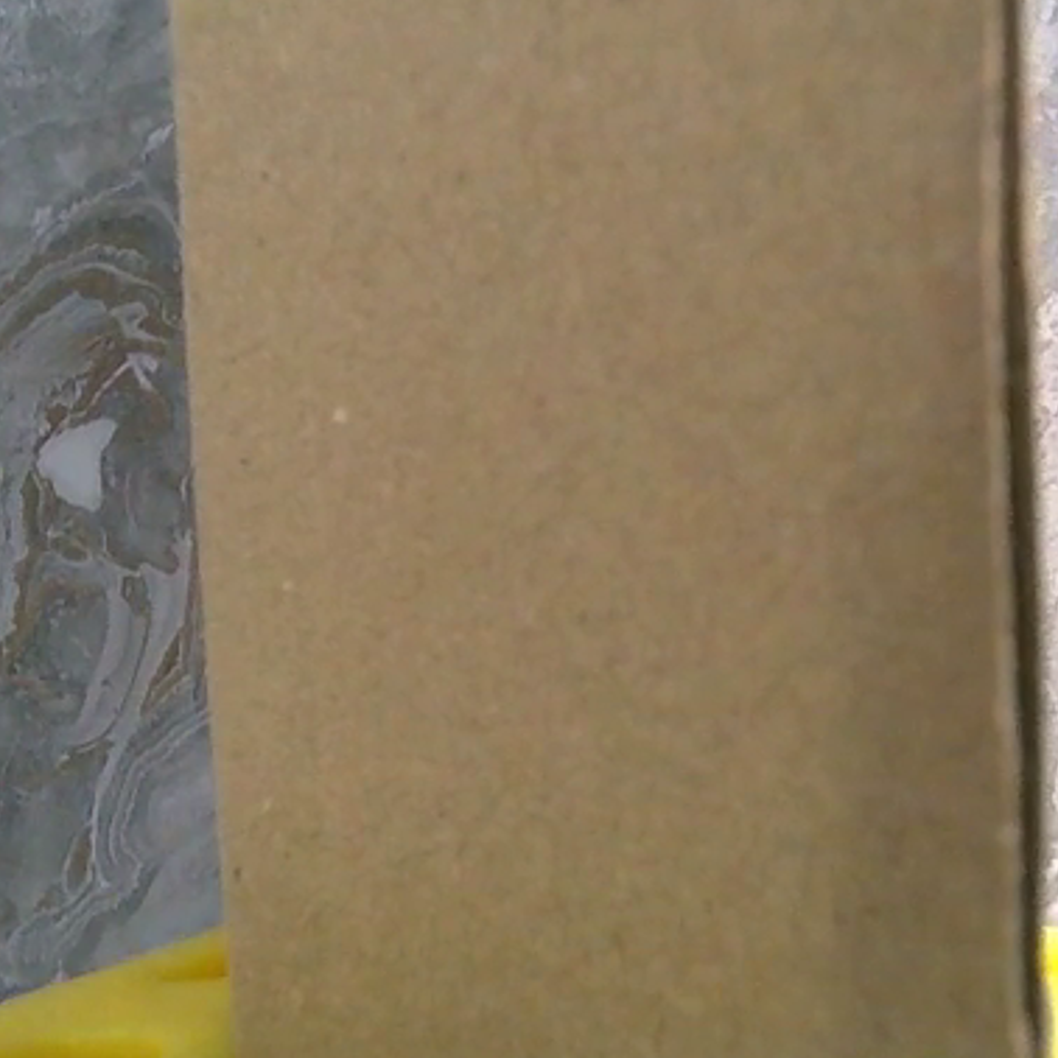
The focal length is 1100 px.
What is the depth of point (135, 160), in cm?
25.1
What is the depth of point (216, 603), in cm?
6.4
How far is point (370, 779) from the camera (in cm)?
6.3
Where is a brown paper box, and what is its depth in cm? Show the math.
Pixel: (597, 214)
Edges: (201, 566), (1013, 545)
Size in pixels = sqrt((1013 - 201)**2 + (566 - 545)**2) = 812 px
Physical size ~ 4.5 cm
Distance = focal length * physical size / size in pixels = 1100 * 4.5 / 812 = 6.1 cm
